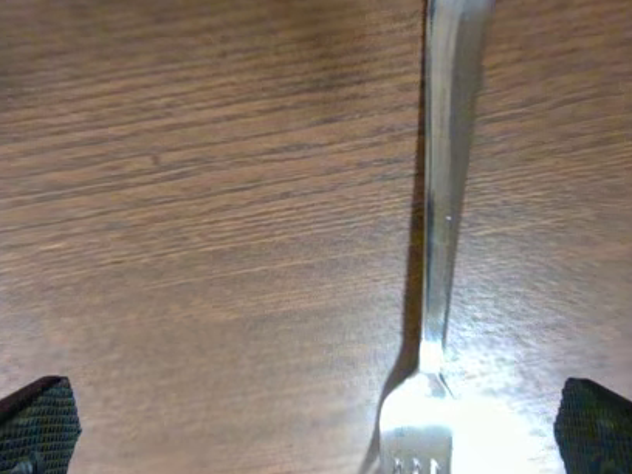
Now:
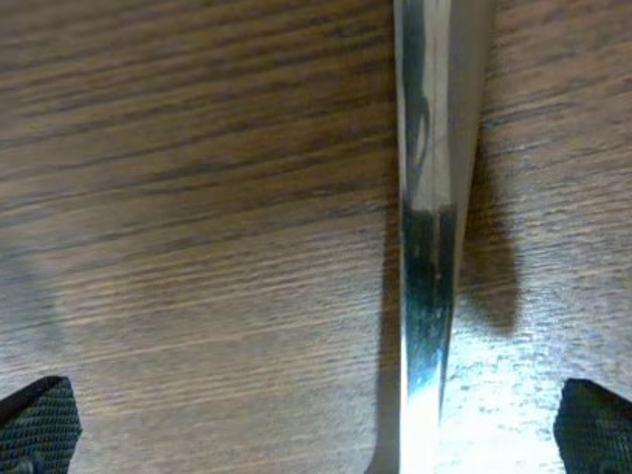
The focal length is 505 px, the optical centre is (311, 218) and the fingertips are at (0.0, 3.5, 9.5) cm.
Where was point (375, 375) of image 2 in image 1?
[403, 292]
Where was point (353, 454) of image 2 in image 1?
[385, 350]
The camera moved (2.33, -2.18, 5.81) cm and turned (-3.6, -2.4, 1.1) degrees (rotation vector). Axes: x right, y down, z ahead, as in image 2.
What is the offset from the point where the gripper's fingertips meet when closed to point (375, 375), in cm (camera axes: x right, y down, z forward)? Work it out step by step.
Match in image 1: (403, 292)
Lens distortion: small
Corrected for the turn = (403, 292) rotated by (3.6, 2.4, -1.1) degrees = (425, 258)
Parallax in y = 258 - 375 = -117 px
Pixels from centre = 258 - 218 = 40 px
Depth = (focal length · move down - pixels from centre · move ahead) / parallax = (505 · (-2.18) - 40 · 5.81) / (-117) = (-1100.9 - 232.4) / (-117) = -1333.3 / (-117) = 11.4 cm
Right of the camera = (x - centre x) · depth / focal length = (375 - 311) · 11.4 / 505 = 1.4 cm
Down from the camera = (y - centre y) · depth / focal length = (375 - 218) · 11.4 / 505 = 3.5 cm
From the fingertips = (right, down, depth) - fingertips = (1.4, 3.5, 11.4) - (0.0, 3.5, 9.5) = (1.4, 0.0, 1.9) cm
Is that point where the fingertips would close? no
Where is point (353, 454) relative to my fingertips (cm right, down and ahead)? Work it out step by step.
Match in image 1: (385, 350)
Lens distortion: small
Corrected for the turn = (385, 350) rotated by (3.6, 2.4, -1.1) degrees = (408, 316)
Parallax in y = 316 - 454 = -138 px
Pixels from centre = 316 - 218 = 98 px
Depth = (focal length · move down - pixels from centre · move ahead) / parallax = (505 · (-2.18) - 98 · 5.81) / (-138) = (-1100.9 - 569.38) / (-138) = -1670.28 / (-138) = 12.1 cm
Right of the camera = (x - centre x) · depth / focal length = (353 - 311) · 12.1 / 505 = 1.0 cm
Down from the camera = (y - centre y) · depth / focal length = (454 - 218) · 12.1 / 505 = 5.7 cm
From the fingertips = (right, down, depth) - fingertips = (1.0, 5.7, 12.1) - (0.0, 3.5, 9.5) = (1.0, 2.2, 2.6) cm
Is that point where the fingertips would close? no
